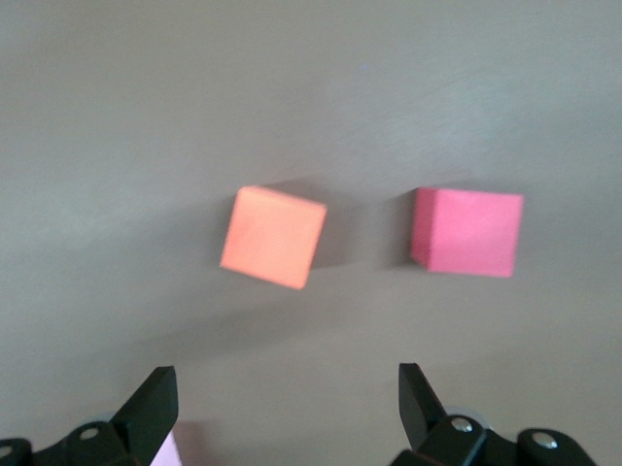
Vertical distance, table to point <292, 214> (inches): 2
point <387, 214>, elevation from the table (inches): 0
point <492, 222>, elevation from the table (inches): 2
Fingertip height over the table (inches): 7
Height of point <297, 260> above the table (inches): 2
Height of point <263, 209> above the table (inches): 2
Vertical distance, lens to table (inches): 13
